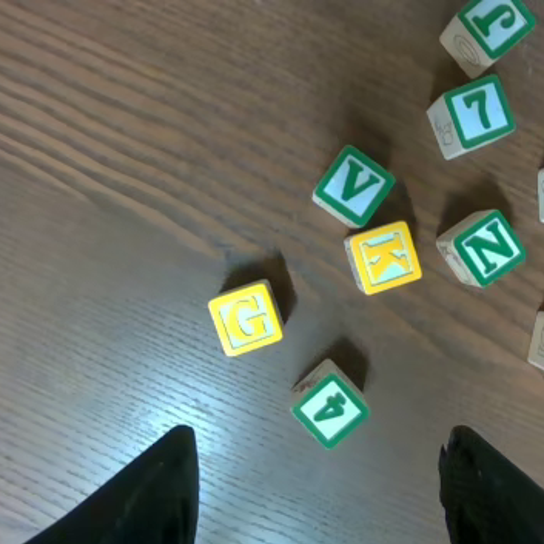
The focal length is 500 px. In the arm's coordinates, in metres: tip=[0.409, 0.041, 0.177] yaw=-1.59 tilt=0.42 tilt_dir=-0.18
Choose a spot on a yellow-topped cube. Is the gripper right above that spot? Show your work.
Yellow-topped cube: pixel (242, 308)
Spot straight below the gripper: (290, 325)
Error right in the picture ≈ -0.024 m
Error up in the picture ≈ 0.013 m
Picture right, in the arm's axes = (cos(yaw), sin(yaw)) = (cos(-1.59), sin(-1.59)) = (-0.019, -1.000)
Picture up, in the arm's axes = (-sin(yaw), cos(yaw)) = (1.000, -0.019)
Move = error right × picture right + error up × picture up = -0.024 × (-0.019, -1.000) + 0.013 × (1.000, -0.019) = (0.013, 0.024) m
Goal = tip + move = (0.409, 0.041) + (0.013, 0.024) = (0.422, 0.065) m
Distance to move = √(0.013² + 0.024²) = 0.027 m
Lined up (within 0.02 m)? 0.027 ≥ 0.02, so no
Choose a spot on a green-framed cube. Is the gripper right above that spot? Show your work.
Green-framed cube: pixel (355, 185)
Spot straight below the gripper: (290, 325)
Error right in the picture ≈ 0.031 m
Error up in the picture ≈ 0.074 m
Picture right, in the arm's axes = (cos(yaw), sin(yaw)) = (cos(-1.59), sin(-1.59)) = (-0.019, -1.000)
Picture up, in the arm's axes = (-sin(yaw), cos(yaw)) = (1.000, -0.019)
Move = error right × picture right + error up × picture up = 0.031 × (-0.019, -1.000) + 0.074 × (1.000, -0.019) = (0.073, -0.032) m
Goal = tip + move = (0.409, 0.041) + (0.073, -0.032) = (0.482, 0.009) m
Distance to move = √(0.073² + (-0.032)²) = 0.080 m
Lined up (within 0.02 m)? 0.080 ≥ 0.02, so no
